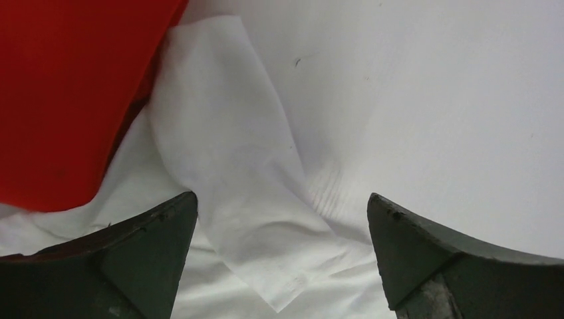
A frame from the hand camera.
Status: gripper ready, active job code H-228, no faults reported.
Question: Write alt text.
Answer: Gripper above creased white cloth beside a red object.

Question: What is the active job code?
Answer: The active job code is H-228.

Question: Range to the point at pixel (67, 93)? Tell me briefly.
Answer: Close to 4.4 in.

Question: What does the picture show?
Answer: Two dark gripper fingers are over folded white fabric on a pale surface, with a smooth red object in the upper left corner.

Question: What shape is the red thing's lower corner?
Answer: Its lower corner is rounded.

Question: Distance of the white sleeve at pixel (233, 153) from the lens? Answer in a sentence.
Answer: The white sleeve at pixel (233, 153) sits about 5.8 in away.

